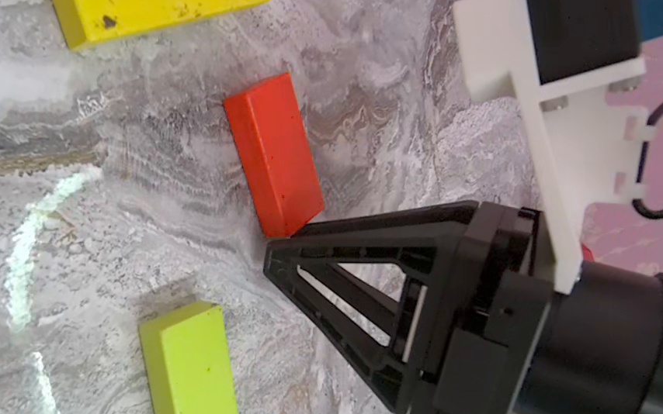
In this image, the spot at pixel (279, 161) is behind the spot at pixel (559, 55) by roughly 4.9 cm.
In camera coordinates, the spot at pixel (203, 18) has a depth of 19.3 cm.
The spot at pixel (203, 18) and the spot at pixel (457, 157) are 24.6 cm apart.
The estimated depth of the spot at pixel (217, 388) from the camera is 19.1 cm.
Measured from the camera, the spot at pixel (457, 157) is 39.7 cm away.
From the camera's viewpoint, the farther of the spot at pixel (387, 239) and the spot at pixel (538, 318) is the spot at pixel (387, 239).
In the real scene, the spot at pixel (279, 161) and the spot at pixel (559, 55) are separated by 10.2 cm, point to point.
